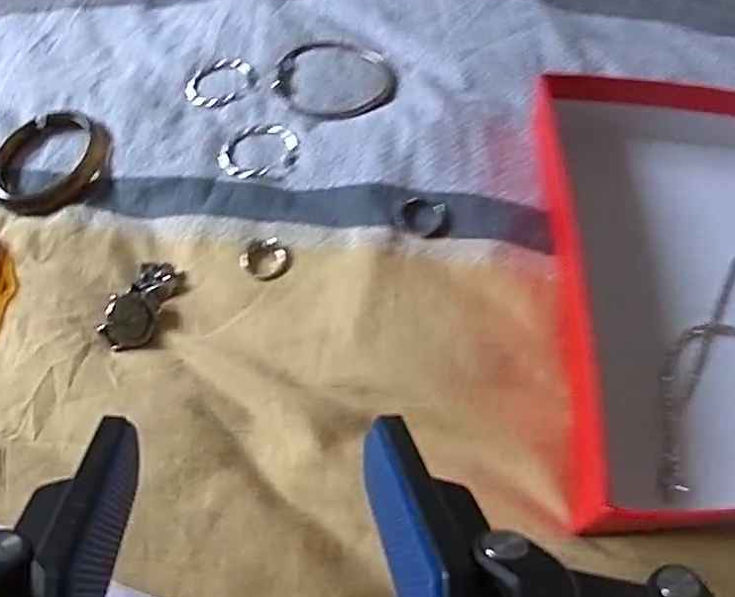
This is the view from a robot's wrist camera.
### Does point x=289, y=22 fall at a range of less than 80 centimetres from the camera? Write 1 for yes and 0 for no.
1

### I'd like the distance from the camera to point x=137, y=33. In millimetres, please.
382 millimetres

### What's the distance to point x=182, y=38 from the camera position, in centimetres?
36.9 centimetres

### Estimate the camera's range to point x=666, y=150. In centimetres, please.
29.5 centimetres

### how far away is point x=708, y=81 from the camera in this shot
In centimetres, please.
32.4 centimetres

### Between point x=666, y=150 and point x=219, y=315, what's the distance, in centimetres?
24.6 centimetres

